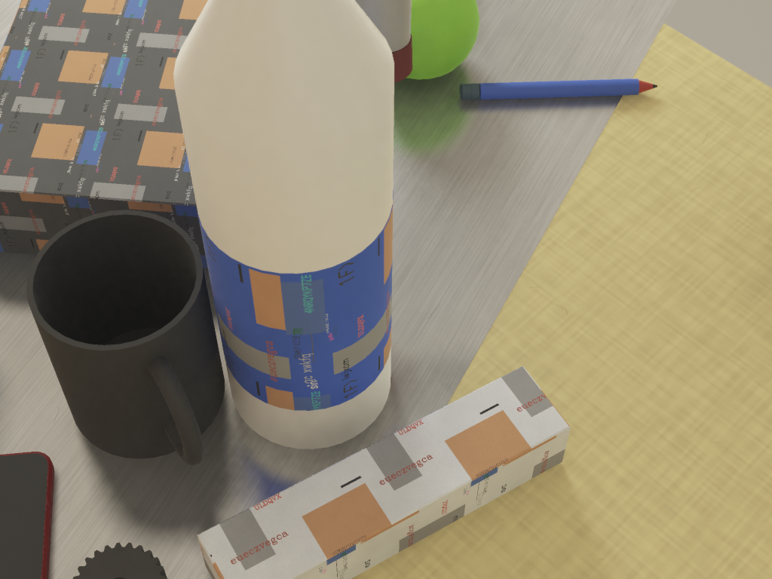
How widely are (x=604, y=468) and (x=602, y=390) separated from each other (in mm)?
48

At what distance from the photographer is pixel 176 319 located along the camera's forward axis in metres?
0.582

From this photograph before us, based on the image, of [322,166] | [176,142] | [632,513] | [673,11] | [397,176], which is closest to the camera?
[322,166]

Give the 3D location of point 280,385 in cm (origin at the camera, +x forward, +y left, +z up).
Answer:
(60.9, 5.2, -4.7)

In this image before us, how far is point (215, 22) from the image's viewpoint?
46.2cm

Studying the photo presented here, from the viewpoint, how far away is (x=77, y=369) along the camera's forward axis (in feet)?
1.938

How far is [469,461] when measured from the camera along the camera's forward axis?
612 mm

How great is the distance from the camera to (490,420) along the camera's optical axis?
626 mm

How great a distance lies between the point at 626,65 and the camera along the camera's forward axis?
83.0cm

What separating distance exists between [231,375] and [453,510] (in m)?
0.133

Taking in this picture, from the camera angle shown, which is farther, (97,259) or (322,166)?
(97,259)

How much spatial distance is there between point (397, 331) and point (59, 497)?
203 millimetres

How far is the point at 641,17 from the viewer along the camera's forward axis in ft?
2.813

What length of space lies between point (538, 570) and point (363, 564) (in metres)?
0.088

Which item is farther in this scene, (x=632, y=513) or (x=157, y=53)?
(x=157, y=53)

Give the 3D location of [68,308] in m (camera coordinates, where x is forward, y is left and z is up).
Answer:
(0.646, 0.165, -0.010)

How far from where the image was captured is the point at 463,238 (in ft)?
2.437
